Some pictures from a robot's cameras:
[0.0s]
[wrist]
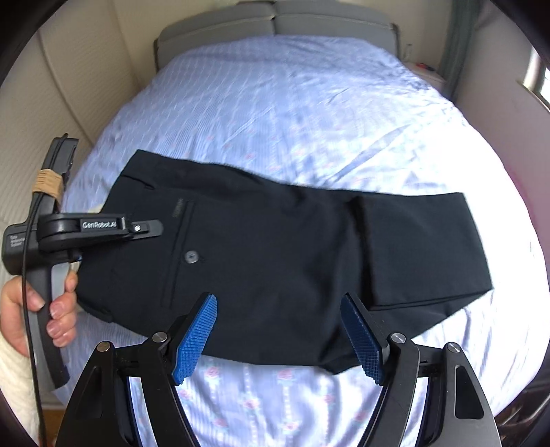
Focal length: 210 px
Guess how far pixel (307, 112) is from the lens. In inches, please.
19.2 in
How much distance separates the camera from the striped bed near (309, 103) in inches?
20.2 in
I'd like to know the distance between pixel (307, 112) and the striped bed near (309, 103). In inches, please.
2.3 in
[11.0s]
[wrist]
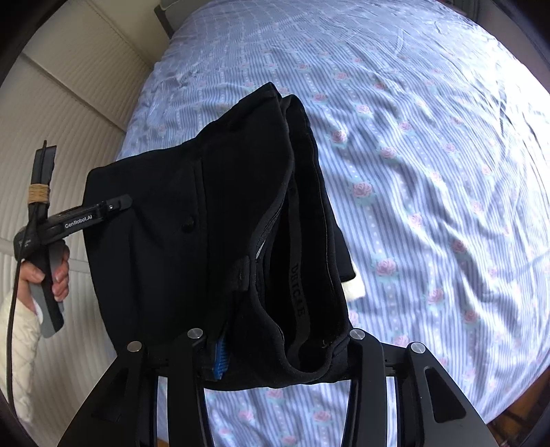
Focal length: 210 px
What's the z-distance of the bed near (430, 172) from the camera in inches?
8.3 in
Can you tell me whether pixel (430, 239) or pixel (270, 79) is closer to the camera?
Pixel (430, 239)
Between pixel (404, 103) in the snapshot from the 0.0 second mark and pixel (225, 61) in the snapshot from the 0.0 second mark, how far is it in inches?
33.9 in
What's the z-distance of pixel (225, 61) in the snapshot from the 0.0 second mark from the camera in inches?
31.1 in
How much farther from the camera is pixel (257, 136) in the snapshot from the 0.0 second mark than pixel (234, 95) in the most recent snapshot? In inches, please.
3.6 in
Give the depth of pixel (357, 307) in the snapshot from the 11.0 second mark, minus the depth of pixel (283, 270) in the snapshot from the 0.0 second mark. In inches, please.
-3.1 in
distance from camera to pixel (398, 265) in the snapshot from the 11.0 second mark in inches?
8.1 in
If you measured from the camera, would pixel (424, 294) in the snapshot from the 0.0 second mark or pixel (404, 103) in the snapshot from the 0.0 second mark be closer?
Pixel (424, 294) in the snapshot from the 0.0 second mark
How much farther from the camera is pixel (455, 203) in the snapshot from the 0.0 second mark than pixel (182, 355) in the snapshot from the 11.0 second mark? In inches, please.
10.6 in
